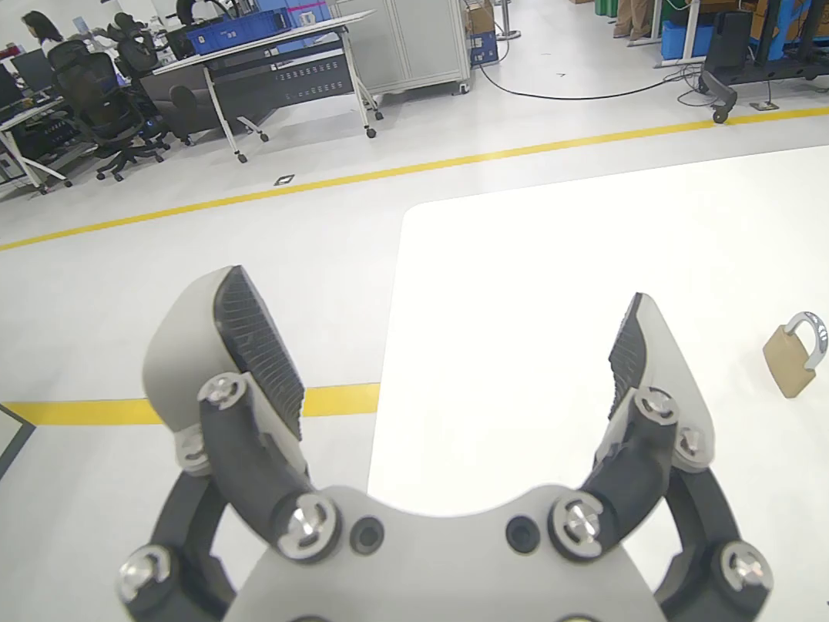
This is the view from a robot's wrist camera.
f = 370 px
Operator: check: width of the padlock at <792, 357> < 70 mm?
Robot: yes
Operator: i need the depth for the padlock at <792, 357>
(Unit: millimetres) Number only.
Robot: 256
